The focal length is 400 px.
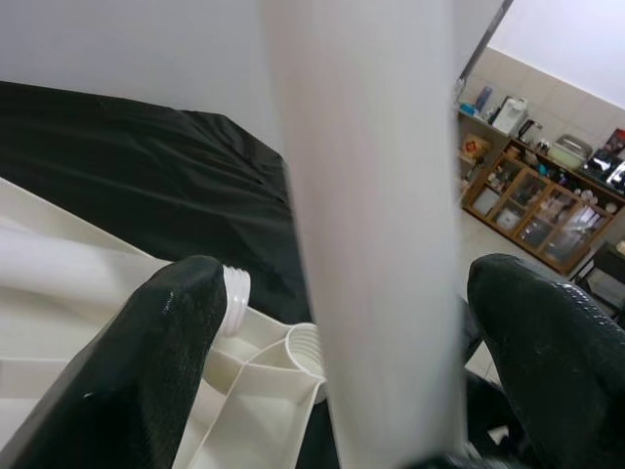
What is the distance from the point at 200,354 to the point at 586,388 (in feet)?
0.233

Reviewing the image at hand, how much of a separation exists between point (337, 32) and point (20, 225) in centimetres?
38.6

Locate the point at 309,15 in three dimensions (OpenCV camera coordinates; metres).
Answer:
(-0.002, -0.041, 0.075)

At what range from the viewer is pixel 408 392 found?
0.282 feet

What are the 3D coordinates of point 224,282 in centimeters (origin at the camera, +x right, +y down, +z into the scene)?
(-2.3, 1.2, 9.9)

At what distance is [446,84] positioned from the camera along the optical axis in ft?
0.259

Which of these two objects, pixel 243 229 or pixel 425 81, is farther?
pixel 243 229

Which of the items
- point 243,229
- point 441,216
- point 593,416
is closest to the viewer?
point 593,416

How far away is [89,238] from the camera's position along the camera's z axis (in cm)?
35.2

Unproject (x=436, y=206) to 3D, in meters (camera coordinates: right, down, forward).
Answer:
(0.025, -0.006, 0.083)

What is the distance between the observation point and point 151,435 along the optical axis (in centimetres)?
6.2

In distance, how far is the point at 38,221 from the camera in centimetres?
35.3

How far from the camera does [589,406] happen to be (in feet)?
0.200

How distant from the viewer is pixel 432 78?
0.077 metres

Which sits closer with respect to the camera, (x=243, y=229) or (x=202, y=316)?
(x=202, y=316)

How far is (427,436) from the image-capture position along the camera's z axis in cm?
8.7

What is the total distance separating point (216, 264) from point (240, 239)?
40.2 centimetres

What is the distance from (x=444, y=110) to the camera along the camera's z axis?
0.261 feet

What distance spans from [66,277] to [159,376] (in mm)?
229

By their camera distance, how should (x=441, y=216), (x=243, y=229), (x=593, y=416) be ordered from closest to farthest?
(x=593, y=416)
(x=441, y=216)
(x=243, y=229)

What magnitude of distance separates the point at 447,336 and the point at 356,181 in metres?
0.041
